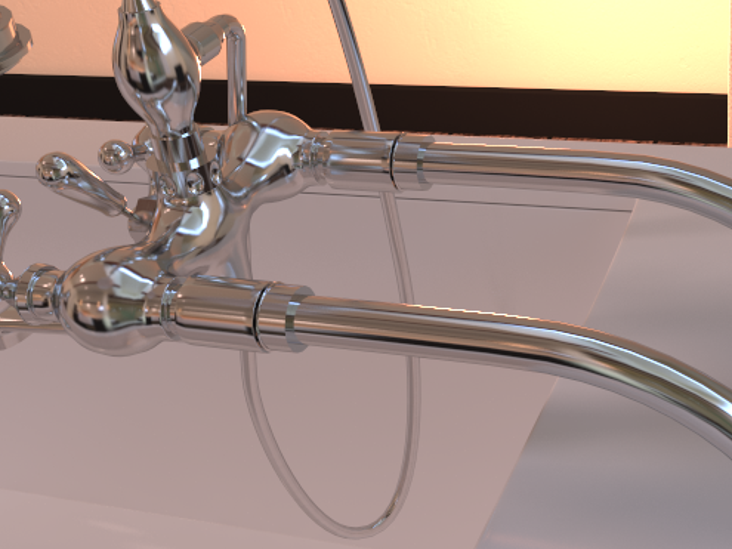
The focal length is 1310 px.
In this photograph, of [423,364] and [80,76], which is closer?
[423,364]

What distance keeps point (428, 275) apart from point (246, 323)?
501 millimetres

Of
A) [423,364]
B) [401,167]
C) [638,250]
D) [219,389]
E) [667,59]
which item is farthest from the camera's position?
[667,59]

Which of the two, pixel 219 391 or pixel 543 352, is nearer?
pixel 543 352

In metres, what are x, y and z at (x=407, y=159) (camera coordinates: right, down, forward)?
(0.02, -0.06, 0.66)

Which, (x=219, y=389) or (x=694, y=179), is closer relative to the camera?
(x=694, y=179)

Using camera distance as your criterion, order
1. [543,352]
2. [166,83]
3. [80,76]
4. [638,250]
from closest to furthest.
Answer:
[543,352], [166,83], [638,250], [80,76]

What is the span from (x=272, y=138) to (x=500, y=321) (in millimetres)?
217

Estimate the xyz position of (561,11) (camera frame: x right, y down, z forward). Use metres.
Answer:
(0.37, -0.50, 2.52)

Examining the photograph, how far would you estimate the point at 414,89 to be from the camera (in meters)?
2.71

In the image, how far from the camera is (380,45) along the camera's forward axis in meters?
2.71

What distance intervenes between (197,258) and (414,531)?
619 millimetres

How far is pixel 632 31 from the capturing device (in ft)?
8.14

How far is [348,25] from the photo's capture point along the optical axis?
30.7 inches

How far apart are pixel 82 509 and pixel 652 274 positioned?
71 cm

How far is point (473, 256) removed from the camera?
1009 mm

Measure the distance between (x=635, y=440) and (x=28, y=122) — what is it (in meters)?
0.73

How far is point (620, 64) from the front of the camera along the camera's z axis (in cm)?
253

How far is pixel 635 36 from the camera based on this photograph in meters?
2.48

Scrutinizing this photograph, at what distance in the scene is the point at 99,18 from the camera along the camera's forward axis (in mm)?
2938

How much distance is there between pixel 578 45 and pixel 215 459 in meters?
1.54

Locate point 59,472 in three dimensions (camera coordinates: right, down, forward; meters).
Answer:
(-0.31, 0.20, 1.32)

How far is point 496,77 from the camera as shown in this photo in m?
2.65
